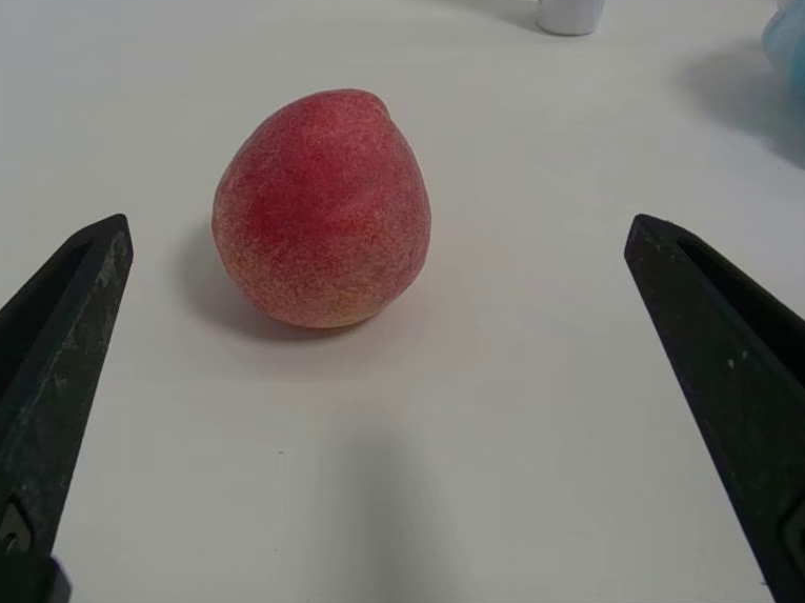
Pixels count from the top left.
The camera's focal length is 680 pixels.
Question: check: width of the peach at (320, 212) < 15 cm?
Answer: yes

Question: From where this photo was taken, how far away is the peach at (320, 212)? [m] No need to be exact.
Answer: 0.20

